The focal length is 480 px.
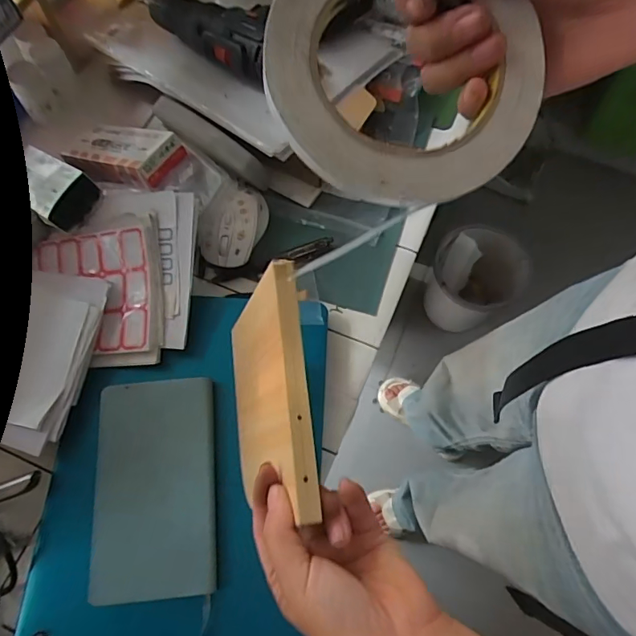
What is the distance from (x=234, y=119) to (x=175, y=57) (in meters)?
0.121

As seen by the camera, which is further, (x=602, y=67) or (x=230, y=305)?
(x=230, y=305)

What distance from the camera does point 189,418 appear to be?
42.1 centimetres

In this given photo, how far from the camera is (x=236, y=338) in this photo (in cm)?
39.8

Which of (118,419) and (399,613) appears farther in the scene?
(118,419)

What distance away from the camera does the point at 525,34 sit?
8.03 inches

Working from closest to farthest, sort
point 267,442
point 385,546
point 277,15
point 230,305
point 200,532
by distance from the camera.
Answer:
1. point 277,15
2. point 385,546
3. point 267,442
4. point 200,532
5. point 230,305

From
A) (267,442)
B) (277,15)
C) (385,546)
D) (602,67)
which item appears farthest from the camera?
(267,442)

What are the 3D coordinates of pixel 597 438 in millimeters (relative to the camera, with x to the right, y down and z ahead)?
(172, 74, 295)

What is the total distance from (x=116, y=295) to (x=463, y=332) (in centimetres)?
96.6

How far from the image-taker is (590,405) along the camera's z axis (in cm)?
30.3

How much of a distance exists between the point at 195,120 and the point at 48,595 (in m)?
0.456

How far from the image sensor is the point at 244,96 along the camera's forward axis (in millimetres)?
510

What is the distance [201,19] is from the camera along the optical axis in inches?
19.34

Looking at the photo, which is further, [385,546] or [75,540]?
[75,540]

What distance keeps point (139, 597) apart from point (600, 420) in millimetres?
355

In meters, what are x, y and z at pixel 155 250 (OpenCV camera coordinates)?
(-0.154, -0.064, 0.453)

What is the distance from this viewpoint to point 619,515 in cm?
27.9

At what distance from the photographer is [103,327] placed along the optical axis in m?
0.449

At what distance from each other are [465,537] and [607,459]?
321 millimetres

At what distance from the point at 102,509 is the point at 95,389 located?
11.3cm

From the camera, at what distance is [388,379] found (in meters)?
1.176

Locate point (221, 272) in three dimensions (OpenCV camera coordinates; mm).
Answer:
(-102, -48, 508)
